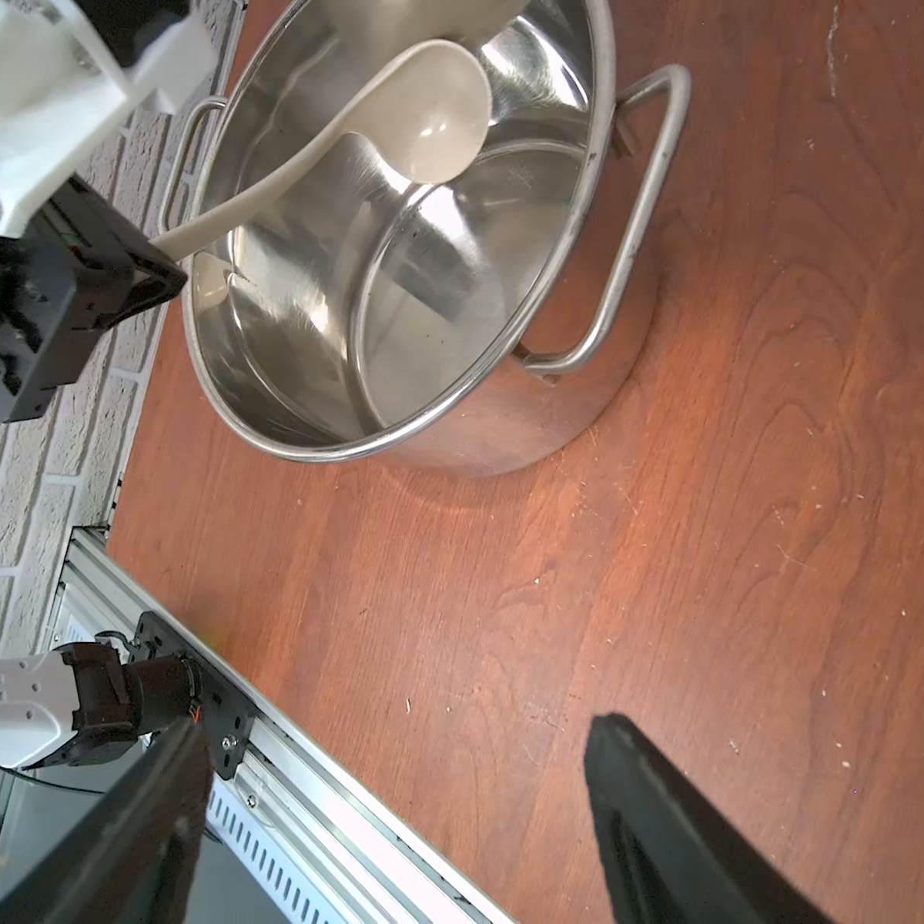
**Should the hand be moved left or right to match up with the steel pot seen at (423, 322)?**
right

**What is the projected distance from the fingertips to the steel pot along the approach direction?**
357mm

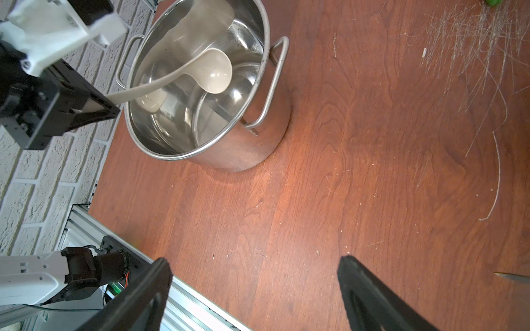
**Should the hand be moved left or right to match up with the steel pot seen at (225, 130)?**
left

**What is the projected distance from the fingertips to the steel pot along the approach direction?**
156mm

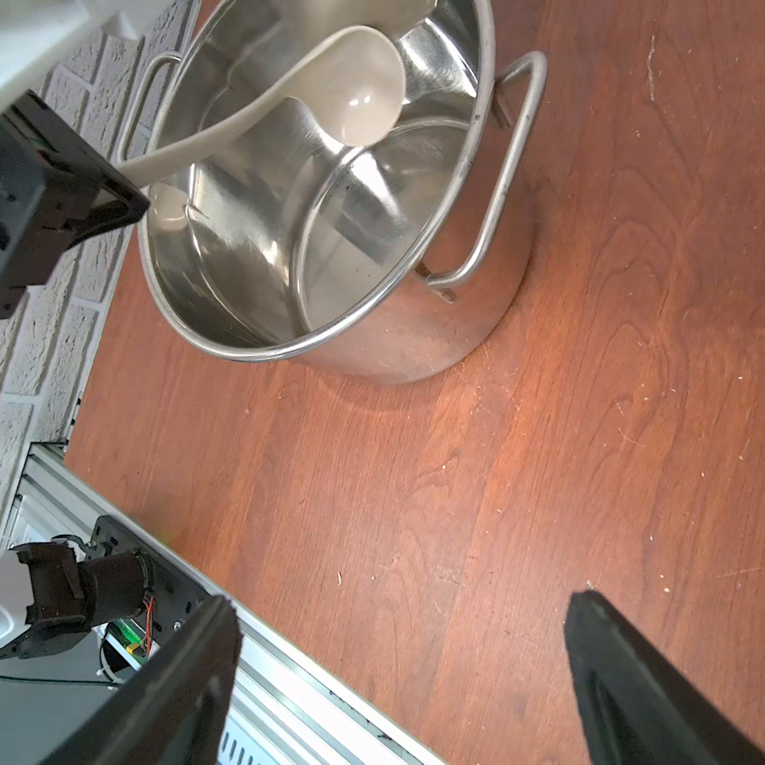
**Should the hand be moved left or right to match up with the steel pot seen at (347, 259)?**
left

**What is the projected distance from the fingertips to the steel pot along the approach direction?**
364mm

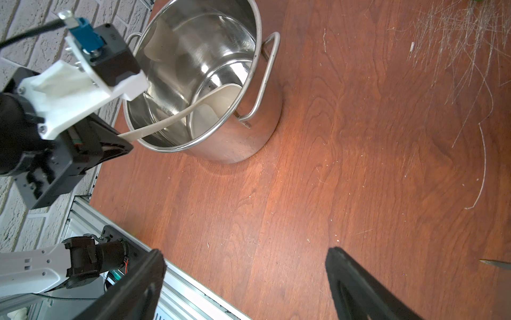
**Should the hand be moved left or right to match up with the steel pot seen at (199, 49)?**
left

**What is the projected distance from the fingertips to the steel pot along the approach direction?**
391mm

